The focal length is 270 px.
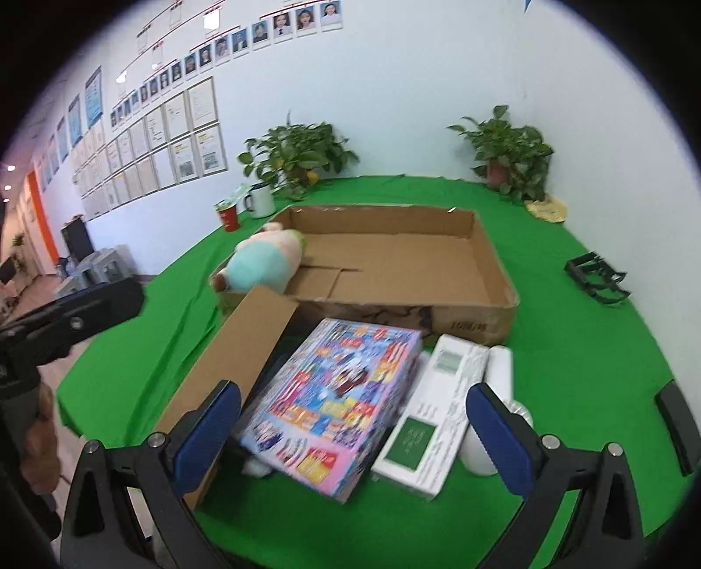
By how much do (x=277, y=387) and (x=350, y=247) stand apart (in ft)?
1.27

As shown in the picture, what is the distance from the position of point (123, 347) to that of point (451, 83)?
1455mm

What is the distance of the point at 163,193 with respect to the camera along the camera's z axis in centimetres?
151.1

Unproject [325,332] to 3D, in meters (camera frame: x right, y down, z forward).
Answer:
(-0.031, 0.035, 0.307)

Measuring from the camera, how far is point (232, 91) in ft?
3.34

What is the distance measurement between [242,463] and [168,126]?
1970mm

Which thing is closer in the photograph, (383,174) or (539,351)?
(539,351)

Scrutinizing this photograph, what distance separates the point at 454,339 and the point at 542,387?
14.0 cm

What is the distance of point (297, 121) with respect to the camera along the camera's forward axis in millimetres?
1104

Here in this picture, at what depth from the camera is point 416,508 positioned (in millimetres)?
187

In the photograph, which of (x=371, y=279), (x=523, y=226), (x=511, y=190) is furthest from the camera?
(x=511, y=190)

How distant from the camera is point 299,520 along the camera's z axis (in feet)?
0.60

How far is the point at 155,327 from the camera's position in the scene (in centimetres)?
41.5

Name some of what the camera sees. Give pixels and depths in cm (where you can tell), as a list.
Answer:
- crowded multicolour printed cover [338,403]: 22.4 cm
- green label [412,444]: 20.7 cm
- white cylindrical container [501,370]: 26.4 cm
- shallow brown cardboard box [491,263]: 38.0 cm
- green tablecloth [592,350]

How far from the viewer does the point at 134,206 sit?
5.321 ft

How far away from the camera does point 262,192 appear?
31.43 inches

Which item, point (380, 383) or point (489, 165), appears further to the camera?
point (489, 165)

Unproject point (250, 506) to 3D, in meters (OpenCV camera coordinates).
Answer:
(-0.099, 0.199, 0.192)
